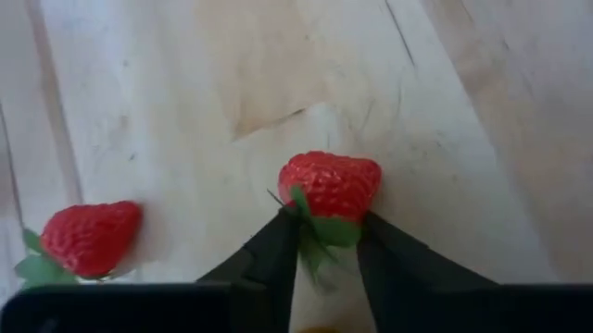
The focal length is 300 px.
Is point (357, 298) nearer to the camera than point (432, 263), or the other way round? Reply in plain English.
The nearer to the camera, of point (432, 263) and point (357, 298), is point (432, 263).

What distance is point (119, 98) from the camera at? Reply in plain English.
From where the picture was taken, point (119, 98) is about 148 millimeters away.

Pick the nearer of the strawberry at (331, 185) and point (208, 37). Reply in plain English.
Comparing the strawberry at (331, 185) and point (208, 37), the smaller distance from the camera belongs to the strawberry at (331, 185).

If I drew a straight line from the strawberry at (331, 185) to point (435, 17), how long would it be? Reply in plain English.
The estimated distance from point (435, 17) to the strawberry at (331, 185) is 76 millimeters.

